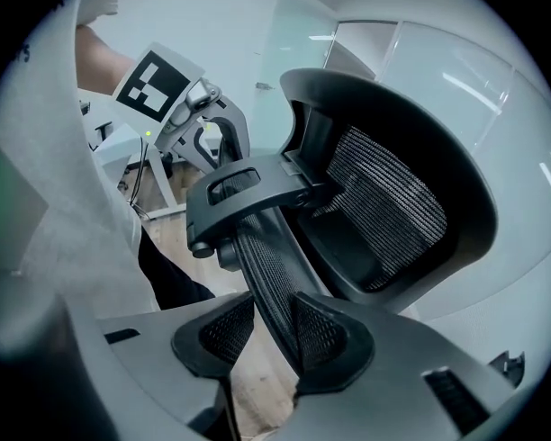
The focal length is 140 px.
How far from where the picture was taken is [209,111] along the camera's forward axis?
0.13 metres

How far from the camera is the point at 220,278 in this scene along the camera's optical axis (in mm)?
778

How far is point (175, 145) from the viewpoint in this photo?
133mm

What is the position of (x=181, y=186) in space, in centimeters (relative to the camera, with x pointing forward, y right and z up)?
(115.9, -92.3, 33.5)

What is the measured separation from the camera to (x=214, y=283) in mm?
752

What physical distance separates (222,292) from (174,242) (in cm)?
49.2

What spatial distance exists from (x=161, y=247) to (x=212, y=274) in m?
0.42

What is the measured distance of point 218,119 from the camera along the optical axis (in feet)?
0.47

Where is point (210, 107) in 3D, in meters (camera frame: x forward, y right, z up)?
(0.127, -0.078, 0.137)

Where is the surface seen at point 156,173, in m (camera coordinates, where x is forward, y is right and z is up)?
(0.636, -0.715, 0.287)

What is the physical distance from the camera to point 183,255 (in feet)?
2.58

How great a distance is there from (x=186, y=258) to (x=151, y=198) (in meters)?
0.75

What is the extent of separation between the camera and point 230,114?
5.74 inches

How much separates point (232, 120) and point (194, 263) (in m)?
0.89

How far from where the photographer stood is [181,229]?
2.926 feet

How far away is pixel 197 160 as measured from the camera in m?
0.16

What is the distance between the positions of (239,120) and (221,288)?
33.86 inches

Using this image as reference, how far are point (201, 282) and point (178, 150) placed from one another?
32.39 inches
